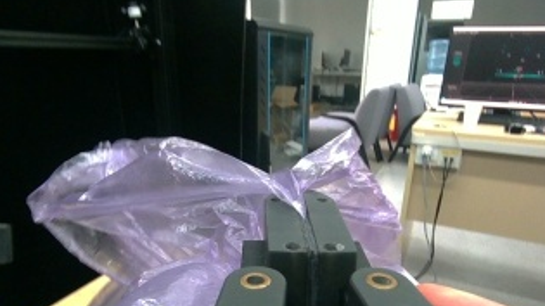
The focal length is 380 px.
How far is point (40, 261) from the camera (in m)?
1.315
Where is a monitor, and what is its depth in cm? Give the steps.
Pixel: (518, 66)
Edges: (526, 26), (526, 109)
Size in pixels = 109 - 26 = 83 px
True size ≈ 34.9 cm
Depth = focal length × true size / size in pixels = 380 × 34.9 / 83 = 159.8 cm
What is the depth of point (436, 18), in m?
4.159
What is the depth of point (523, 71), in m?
1.626
